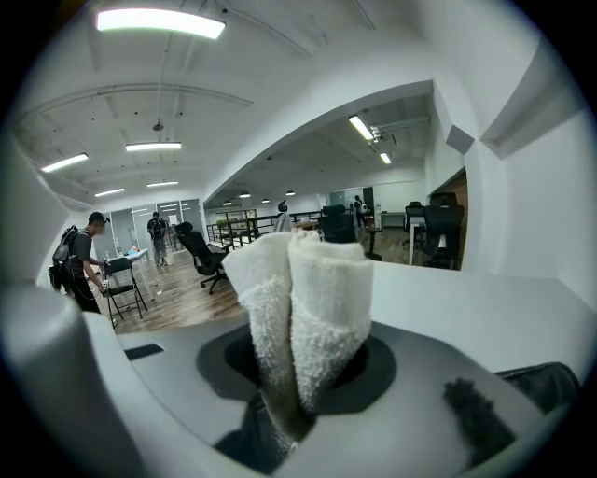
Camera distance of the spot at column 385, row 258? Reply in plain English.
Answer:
The spot at column 385, row 258 is at a depth of 263 cm.
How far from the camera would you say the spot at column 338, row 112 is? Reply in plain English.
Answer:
From the look of it, the spot at column 338, row 112 is 125 cm from the camera.
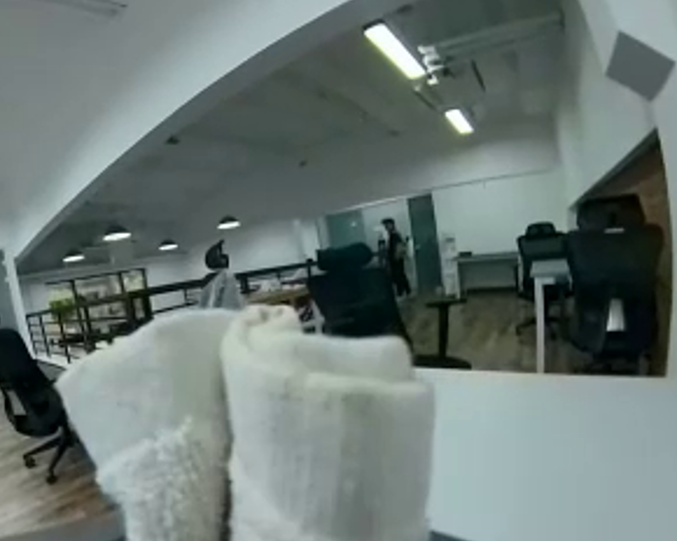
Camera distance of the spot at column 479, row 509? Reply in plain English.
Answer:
The spot at column 479, row 509 is at a depth of 27 cm.
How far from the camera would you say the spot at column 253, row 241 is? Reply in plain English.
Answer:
From the look of it, the spot at column 253, row 241 is 524 cm from the camera.
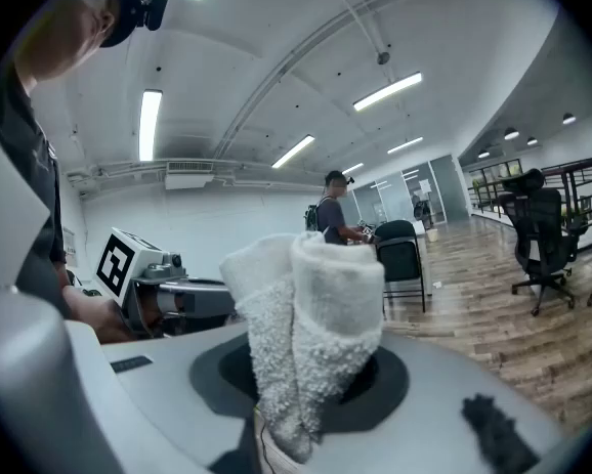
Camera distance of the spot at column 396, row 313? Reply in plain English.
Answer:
The spot at column 396, row 313 is at a depth of 134 cm.
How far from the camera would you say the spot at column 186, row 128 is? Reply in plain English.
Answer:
From the look of it, the spot at column 186, row 128 is 211 cm from the camera.
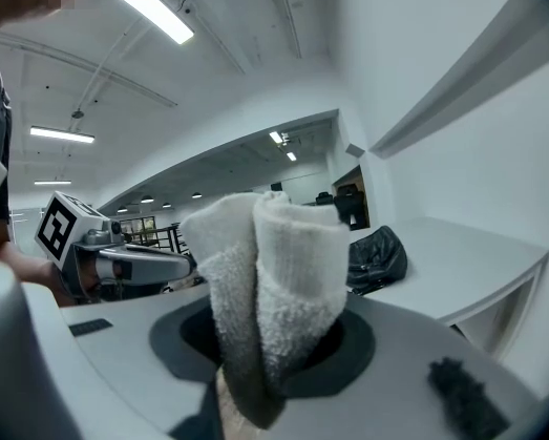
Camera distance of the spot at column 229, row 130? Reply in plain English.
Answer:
The spot at column 229, row 130 is at a depth of 216 cm.
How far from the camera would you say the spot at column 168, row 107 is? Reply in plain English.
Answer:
From the look of it, the spot at column 168, row 107 is 238 cm from the camera.
